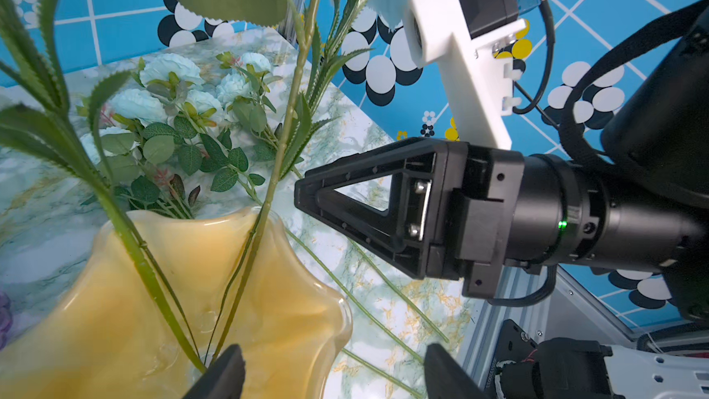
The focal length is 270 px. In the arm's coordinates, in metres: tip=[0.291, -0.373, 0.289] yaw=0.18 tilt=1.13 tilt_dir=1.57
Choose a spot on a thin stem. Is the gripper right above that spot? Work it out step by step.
Thin stem: at (382, 374)
Going straight down, the gripper lands at: (242, 397)
Error right in the picture ≈ 0.176 m
Error up in the picture ≈ 0.026 m
Picture right, in the arm's axes = (cos(yaw), sin(yaw)) = (cos(0.18), sin(0.18)) = (0.984, 0.179)
Picture up, in the arm's axes = (-sin(yaw), cos(yaw)) = (-0.179, 0.984)
Move = error right × picture right + error up × picture up = 0.176 × (0.984, 0.179) + 0.026 × (-0.179, 0.984) = (0.169, 0.057) m
New position = tip + move = (0.291, -0.373) + (0.169, 0.057) = (0.460, -0.316) m
Distance to move = √(0.169² + 0.057²) = 0.178 m
Lined up (within 0.02 m)? 0.178 ≥ 0.02, so no
